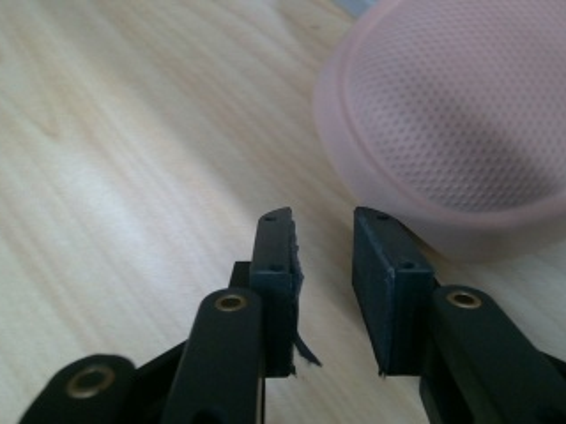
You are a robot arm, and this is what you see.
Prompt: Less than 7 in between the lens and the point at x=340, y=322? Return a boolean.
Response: true

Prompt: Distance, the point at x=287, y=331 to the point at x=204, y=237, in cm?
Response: 7.8 cm

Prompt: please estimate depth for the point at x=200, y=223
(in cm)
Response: 14.7 cm

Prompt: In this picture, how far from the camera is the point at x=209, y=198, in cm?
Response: 14.8 cm

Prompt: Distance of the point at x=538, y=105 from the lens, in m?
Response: 0.081 m

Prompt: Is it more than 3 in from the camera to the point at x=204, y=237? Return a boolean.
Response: true

